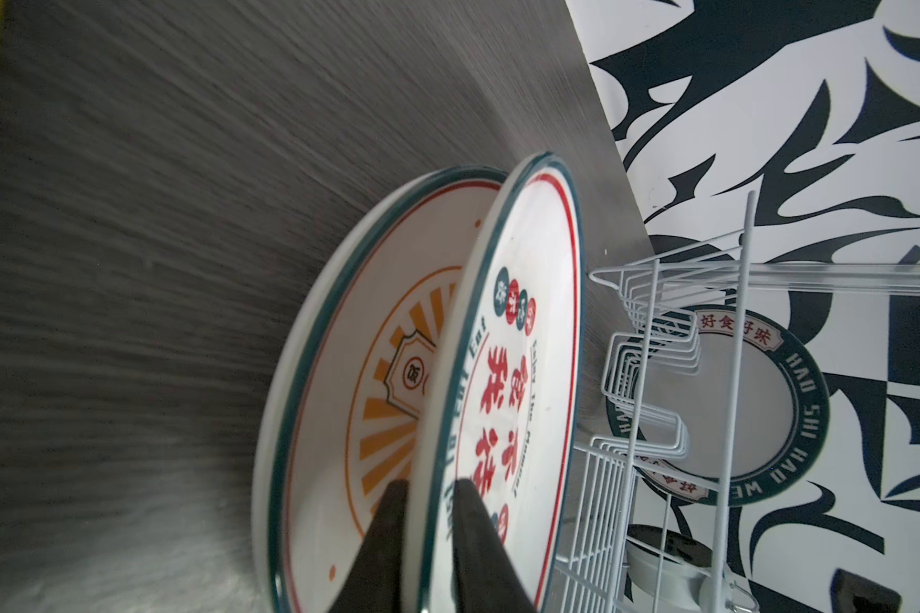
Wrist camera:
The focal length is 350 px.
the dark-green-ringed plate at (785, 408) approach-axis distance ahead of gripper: 0.166 metres
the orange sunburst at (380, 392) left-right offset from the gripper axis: 0.016 metres left
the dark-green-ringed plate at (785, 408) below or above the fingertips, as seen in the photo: above
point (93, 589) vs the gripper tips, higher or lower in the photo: lower
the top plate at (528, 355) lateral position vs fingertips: 0.051 metres right
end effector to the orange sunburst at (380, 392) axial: 0.039 metres
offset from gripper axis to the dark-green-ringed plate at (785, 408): 0.305 metres right and 0.122 metres down
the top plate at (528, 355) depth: 0.177 metres
